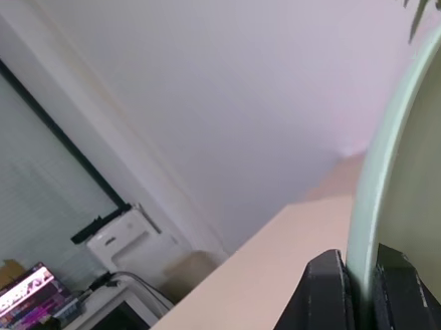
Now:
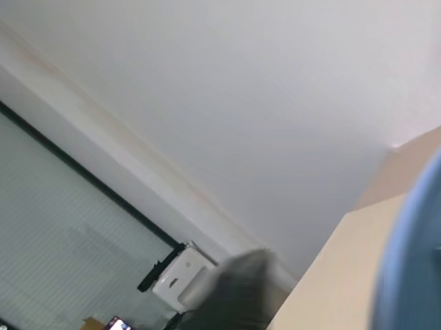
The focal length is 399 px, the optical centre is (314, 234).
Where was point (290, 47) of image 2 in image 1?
[269, 37]
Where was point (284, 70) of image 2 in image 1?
[260, 58]
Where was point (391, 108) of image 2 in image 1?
[350, 118]
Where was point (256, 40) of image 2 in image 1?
[238, 22]
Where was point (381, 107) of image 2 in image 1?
[342, 115]
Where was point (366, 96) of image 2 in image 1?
[330, 101]
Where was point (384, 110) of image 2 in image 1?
[344, 118]
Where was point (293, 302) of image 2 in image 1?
[218, 277]
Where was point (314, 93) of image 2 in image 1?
[284, 87]
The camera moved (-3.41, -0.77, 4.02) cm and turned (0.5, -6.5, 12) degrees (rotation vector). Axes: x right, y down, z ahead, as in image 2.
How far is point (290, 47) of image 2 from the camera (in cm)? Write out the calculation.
In image 1: (269, 37)
Lens distortion: small
Corrected for the turn = (269, 37) rotated by (-0.5, 6.5, -12) degrees = (275, 52)
Shift in x = 275 - 290 = -15 px
Pixels from centre = 275 - 314 = -39 px
Depth = (focal length * move right - pixels from centre * move ahead) / shift = (399 * (-3.41) - (-39) * 4.02) / (-15) = (-1360.59 - (-156.78)) / (-15) = -1203.81 / (-15) = 80.3 cm
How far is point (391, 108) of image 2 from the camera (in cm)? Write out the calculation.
In image 1: (350, 118)
Lens distortion: small
Corrected for the turn = (350, 118) rotated by (-0.5, 6.5, -12) degrees = (371, 110)
Shift in x = 371 - 391 = -20 px
Pixels from centre = 371 - 314 = 57 px
Depth = (focal length * move right - pixels from centre * move ahead) / shift = (399 * (-3.41) - 57 * 4.02) / (-20) = (-1360.59 - 229.14) / (-20) = -1589.73 / (-20) = 79.5 cm
